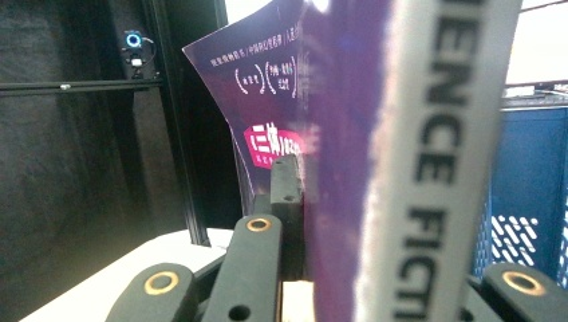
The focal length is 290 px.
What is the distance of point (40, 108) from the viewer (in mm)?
1107

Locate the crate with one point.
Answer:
(529, 175)

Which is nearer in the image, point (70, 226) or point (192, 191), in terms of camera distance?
point (70, 226)

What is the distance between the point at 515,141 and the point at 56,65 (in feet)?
4.815

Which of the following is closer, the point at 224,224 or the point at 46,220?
the point at 46,220

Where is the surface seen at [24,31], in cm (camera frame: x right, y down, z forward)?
(-95.0, -47.4, 106.5)

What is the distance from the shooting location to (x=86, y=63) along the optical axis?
4.083ft

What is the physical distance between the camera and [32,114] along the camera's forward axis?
1087 mm

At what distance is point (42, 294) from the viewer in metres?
1.128

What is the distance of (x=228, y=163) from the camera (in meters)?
1.605

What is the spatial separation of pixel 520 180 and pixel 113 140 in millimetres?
1499

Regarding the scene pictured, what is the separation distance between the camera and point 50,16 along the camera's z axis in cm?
113.0

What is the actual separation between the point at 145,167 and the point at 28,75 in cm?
61.4

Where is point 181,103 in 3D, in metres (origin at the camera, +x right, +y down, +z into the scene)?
(-0.545, -0.303, 1.555)

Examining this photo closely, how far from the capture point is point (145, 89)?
1.466 meters

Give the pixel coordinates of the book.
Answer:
[335,101]

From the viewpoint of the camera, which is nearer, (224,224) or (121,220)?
(121,220)

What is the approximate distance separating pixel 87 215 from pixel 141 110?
55.9cm

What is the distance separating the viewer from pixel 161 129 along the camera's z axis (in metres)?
1.585
